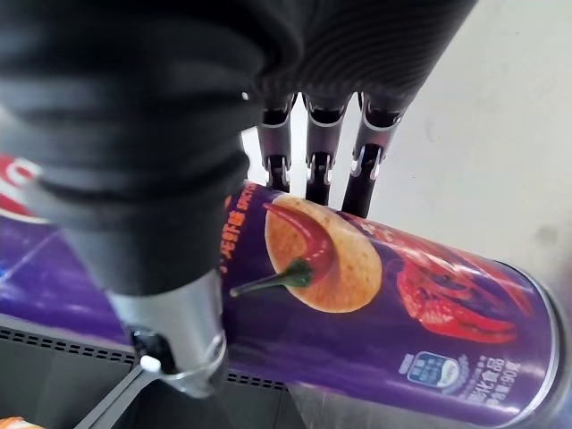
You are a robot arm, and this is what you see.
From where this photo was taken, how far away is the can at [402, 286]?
about 9.2 centimeters
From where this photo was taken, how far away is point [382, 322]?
about 8.8 centimeters
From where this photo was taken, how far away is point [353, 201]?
about 14.6 centimeters
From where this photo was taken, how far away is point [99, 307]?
about 7.8 centimeters
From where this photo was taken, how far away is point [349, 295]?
about 8.9 centimeters
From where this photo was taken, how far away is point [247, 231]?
about 8.8 centimeters
